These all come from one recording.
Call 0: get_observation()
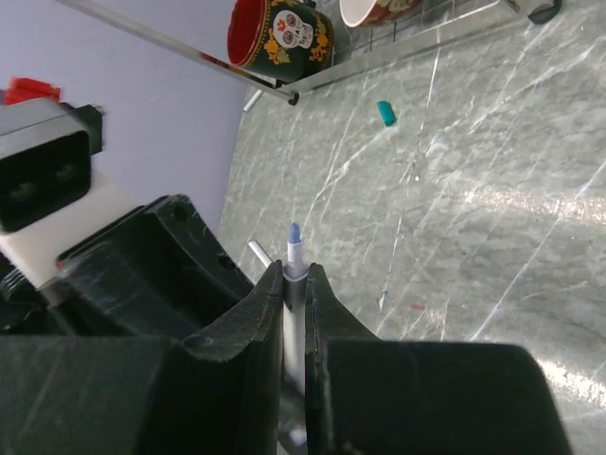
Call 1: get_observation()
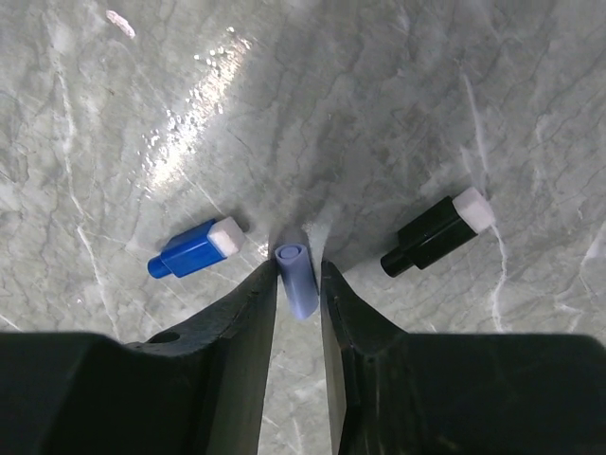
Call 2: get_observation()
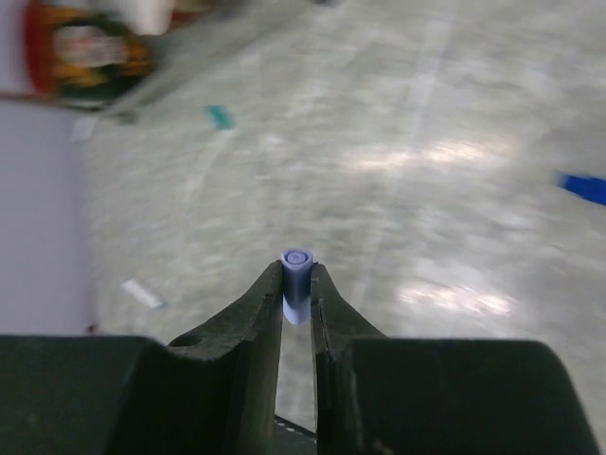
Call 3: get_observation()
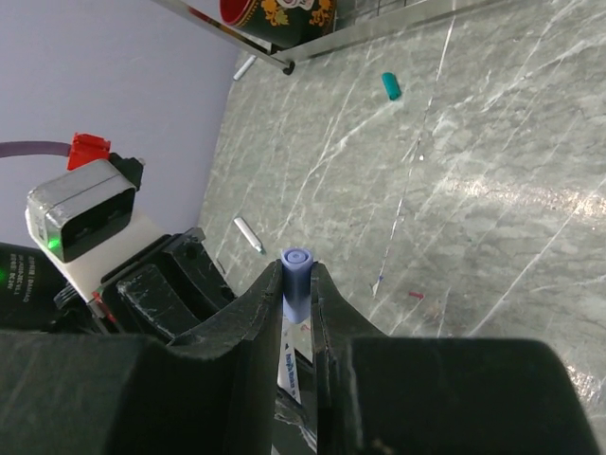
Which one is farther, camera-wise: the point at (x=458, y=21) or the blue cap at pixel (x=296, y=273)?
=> The point at (x=458, y=21).
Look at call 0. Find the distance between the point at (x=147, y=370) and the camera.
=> 34 mm.
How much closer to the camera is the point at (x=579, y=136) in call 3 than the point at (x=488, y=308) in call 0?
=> 49 mm.
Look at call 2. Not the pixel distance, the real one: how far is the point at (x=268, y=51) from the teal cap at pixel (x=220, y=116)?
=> 95 mm.
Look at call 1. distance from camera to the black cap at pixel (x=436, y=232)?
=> 122 mm.
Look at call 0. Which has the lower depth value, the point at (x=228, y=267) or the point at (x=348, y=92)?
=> The point at (x=228, y=267).
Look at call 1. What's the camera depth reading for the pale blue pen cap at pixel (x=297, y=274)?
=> 144 mm.
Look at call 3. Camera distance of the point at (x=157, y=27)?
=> 682 mm.
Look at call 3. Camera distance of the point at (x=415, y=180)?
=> 362 mm.
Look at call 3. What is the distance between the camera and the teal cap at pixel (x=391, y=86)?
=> 394 mm.
